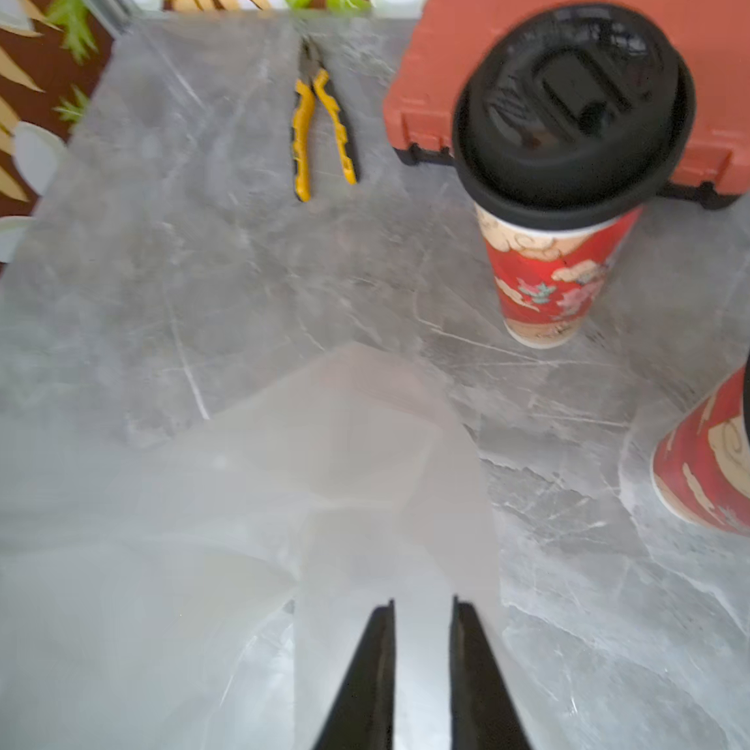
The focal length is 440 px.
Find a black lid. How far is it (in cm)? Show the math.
Location: (576, 109)
Endpoints: (515, 29), (627, 210)
Apparent size = √((627 - 515)² + (210 - 29)²) = 213 px
Actual size ≈ 7.9 cm
Distance = focal length × actual size / apparent size = 440 × 7.9 / 213 = 16.3 cm
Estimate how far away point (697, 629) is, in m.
0.256
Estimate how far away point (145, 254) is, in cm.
43.7
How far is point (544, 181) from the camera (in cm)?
15.6
